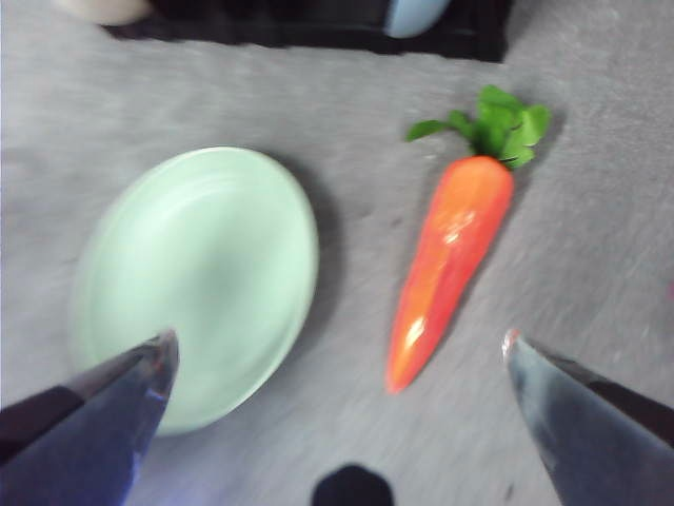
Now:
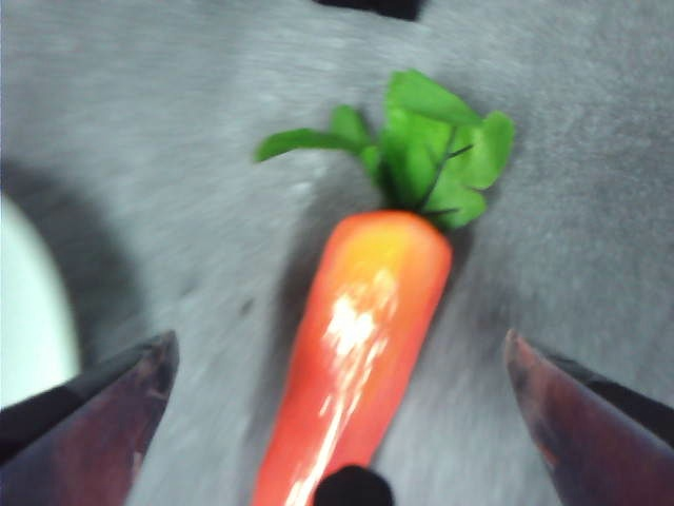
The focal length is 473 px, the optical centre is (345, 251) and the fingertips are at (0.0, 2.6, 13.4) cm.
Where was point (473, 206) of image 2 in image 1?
[525, 155]
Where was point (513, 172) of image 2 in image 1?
[556, 142]
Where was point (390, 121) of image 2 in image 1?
[481, 115]
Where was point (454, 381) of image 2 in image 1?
[514, 256]
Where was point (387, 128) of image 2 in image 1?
[478, 118]
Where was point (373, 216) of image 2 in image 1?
[466, 161]
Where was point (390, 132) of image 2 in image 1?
[480, 120]
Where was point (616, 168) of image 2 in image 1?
[620, 137]
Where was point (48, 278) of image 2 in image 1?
[303, 199]
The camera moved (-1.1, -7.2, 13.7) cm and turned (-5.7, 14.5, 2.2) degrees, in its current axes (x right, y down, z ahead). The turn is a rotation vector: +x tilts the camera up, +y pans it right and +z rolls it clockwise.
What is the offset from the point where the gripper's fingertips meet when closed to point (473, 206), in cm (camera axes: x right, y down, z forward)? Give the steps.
Match in image 1: (525, 155)
Lens distortion: small
With the camera's turn undone = (525, 155) rotated by (5.7, -14.5, -2.2) degrees = (396, 108)
Parallax in y = 108 - 206 = -98 px
Pixels from centre = 108 - 251 = -143 px
Depth = (focal length × move down - pixels from centre × move ahead) / parallax = (473 × (-7.2) - (-143) × 13.7) / (-98) = (-3405.6 - (-1959.1)) / (-98) = -1446.5 / (-98) = 14.8 cm
Right of the camera = (x - centre x) × depth / focal length = (473 - 345) × 14.8 / 473 = 4.0 cm
Down from the camera = (y - centre y) × depth / focal length = (206 - 251) × 14.8 / 473 = -1.4 cm
From the fingertips = (right, down, depth) - fingertips = (4.0, -1.4, 14.8) - (0.0, 2.6, 13.4) = (4.0, -4.0, 1.4) cm
If I closed now, would that point be between the fingertips? no
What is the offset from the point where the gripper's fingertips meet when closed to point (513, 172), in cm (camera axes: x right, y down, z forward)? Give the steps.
Match in image 1: (556, 142)
Lens distortion: small
With the camera's turn undone = (556, 142) rotated by (5.7, -14.5, -2.2) degrees = (423, 96)
Parallax in x = 423 - 513 = -90 px
Pixels from centre = 423 - 345 = 78 px
Depth = (focal length × move right - pixels from centre × move ahead) / parallax = (473 × (-1.1) - 78 × 13.7) / (-90) = (-520.3 - 1068.6) / (-90) = -1588.9 / (-90) = 17.7 cm
Right of the camera = (x - centre x) × depth / focal length = (513 - 345) × 17.7 / 473 = 6.3 cm
Down from the camera = (y - centre y) × depth / focal length = (172 - 251) × 17.7 / 473 = -3.0 cm
From the fingertips = (right, down, depth) - fingertips = (6.3, -3.0, 17.7) - (0.0, 2.6, 13.4) = (6.3, -5.6, 4.3) cm
If I closed now, would that point be between the fingertips? no
